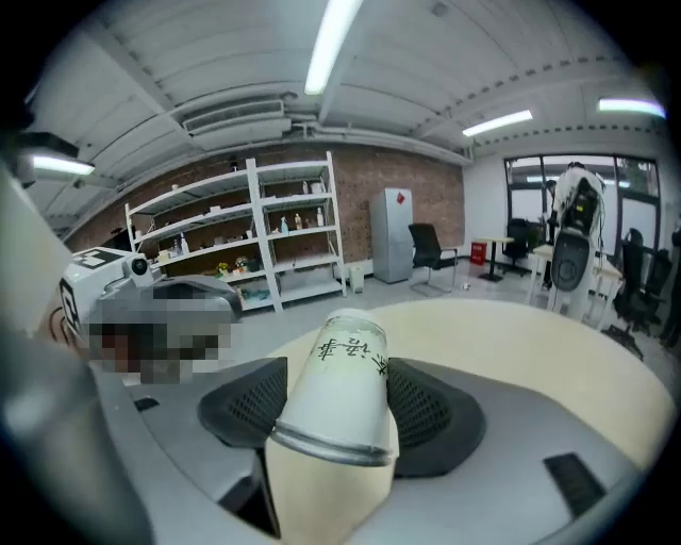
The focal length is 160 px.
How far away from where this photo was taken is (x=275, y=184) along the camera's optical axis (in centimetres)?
230.7

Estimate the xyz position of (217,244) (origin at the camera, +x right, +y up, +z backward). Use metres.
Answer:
(-1.633, 0.437, -1.846)

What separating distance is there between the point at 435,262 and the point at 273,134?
10.110 feet

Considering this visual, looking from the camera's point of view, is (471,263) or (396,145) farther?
(471,263)

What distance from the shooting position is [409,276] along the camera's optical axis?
9.586 feet

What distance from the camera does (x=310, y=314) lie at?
2.13 metres

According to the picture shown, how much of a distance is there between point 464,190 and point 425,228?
133.16 inches

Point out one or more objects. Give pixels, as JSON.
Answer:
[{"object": "cup", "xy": [344, 362]}]

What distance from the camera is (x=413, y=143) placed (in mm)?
2420

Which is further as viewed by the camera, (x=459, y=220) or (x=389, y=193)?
(x=459, y=220)

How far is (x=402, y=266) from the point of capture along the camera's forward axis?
2.82 metres

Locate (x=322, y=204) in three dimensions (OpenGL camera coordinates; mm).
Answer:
(-278, 1217, -2589)

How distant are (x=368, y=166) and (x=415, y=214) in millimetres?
1455

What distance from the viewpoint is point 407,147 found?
8.514 ft

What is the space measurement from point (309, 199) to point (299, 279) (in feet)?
4.73

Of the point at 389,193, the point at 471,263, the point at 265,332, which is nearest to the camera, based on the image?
the point at 265,332

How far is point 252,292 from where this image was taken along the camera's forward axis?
2514 millimetres

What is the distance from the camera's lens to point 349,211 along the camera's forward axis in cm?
284.2
